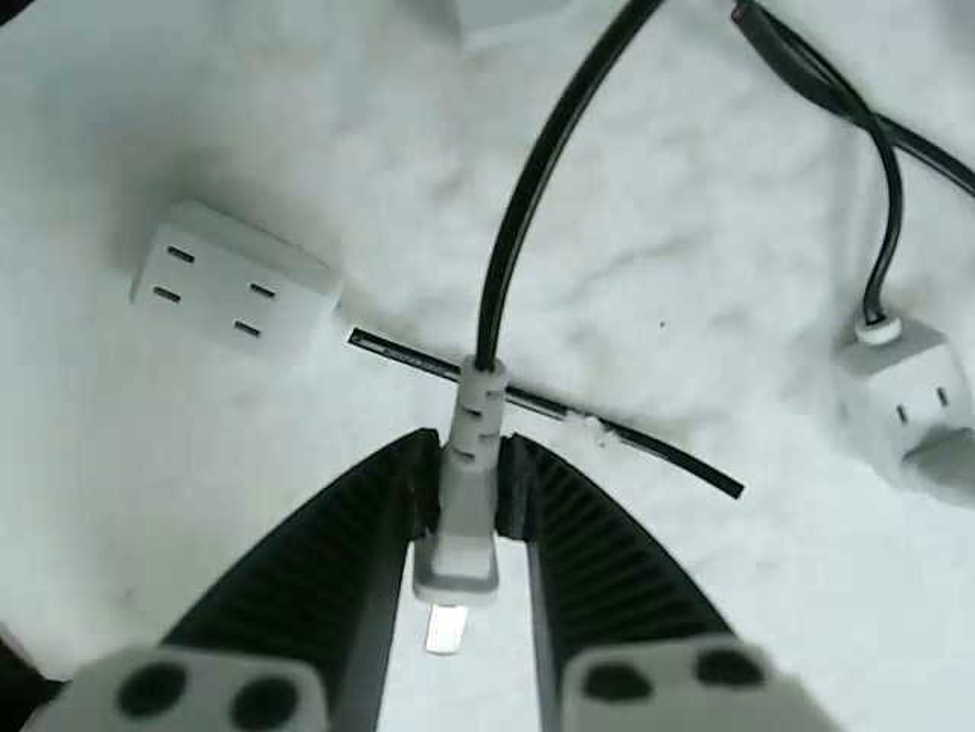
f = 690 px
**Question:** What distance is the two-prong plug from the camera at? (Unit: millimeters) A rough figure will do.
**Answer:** The camera is 126 millimetres from the two-prong plug.

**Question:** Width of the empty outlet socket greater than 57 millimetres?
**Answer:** No

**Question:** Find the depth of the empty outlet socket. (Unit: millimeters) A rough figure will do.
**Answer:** That's 193 millimetres.

